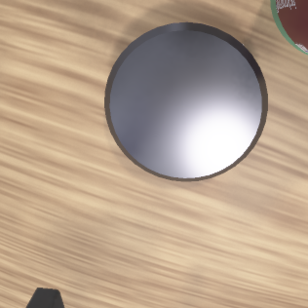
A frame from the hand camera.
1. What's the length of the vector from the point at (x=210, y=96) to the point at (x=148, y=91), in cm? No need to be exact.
3 cm
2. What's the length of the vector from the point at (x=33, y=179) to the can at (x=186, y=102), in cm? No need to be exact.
13 cm
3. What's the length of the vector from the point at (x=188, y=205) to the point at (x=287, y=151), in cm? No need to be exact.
7 cm
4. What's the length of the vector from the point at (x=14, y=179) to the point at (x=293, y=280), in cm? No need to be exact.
22 cm
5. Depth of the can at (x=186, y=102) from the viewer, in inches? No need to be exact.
7 in
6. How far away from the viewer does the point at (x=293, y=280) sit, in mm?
244 mm
